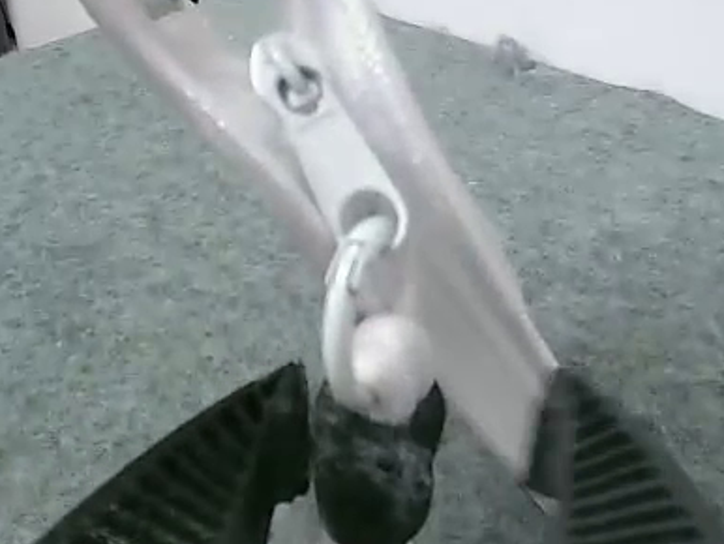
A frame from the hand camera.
The spot at pixel (276, 449) lies at roughly 11 cm from the camera.
As the crow flies, the black tassel at (368, 473) to the spot at pixel (23, 98) is 45 cm.
Between the black tassel at (368, 473) and the spot at pixel (23, 98), the one that comes first in depth is the black tassel at (368, 473).
The distance from the camera to the spot at pixel (584, 72) exceeds that to the spot at pixel (702, 143) by 8 cm.
The spot at pixel (627, 387) is at a depth of 30 cm.
